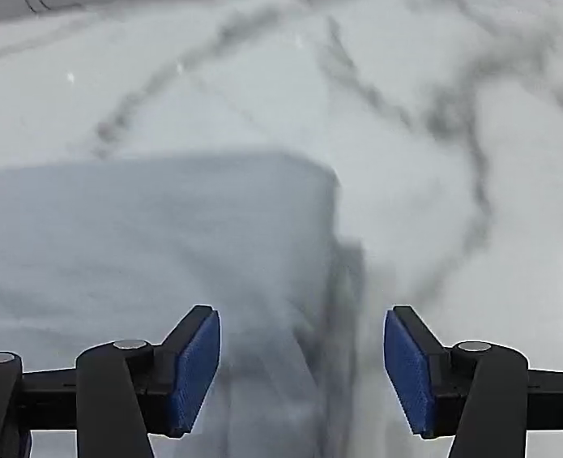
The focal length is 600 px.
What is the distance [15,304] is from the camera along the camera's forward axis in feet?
0.657

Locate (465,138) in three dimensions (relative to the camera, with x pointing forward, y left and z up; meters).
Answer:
(0.324, -0.102, 0.050)

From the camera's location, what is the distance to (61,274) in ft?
0.671

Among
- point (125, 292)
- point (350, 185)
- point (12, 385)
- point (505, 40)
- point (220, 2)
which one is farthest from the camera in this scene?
point (220, 2)

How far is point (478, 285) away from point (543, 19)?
0.977ft

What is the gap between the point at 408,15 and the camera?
0.449 m

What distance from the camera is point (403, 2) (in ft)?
1.547

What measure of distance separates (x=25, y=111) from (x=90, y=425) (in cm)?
36.7

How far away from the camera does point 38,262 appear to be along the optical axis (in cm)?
21.3

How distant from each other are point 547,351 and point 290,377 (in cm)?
11.7

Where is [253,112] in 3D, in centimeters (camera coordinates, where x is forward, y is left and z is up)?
(36.1, 1.7, 7.0)

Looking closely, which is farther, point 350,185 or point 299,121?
point 299,121

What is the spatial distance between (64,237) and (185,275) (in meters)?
0.062

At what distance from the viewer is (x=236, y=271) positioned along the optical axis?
18.2cm

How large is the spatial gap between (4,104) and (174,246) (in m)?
0.281

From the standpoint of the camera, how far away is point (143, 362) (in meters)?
0.099

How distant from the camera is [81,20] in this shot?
19.77 inches

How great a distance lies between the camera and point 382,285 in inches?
9.93

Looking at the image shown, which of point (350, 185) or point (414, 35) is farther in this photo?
point (414, 35)

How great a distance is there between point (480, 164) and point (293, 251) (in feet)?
0.524

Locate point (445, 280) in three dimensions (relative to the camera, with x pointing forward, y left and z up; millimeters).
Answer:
(252, -69, -22)

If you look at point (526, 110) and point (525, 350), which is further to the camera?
point (526, 110)

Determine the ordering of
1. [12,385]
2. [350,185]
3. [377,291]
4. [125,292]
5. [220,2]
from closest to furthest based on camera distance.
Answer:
[12,385] < [125,292] < [377,291] < [350,185] < [220,2]
